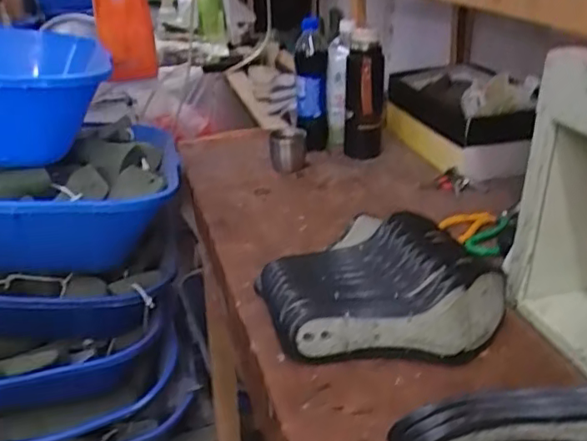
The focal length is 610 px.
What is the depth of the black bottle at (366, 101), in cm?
103.4
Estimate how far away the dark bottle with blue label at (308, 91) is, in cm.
106.2
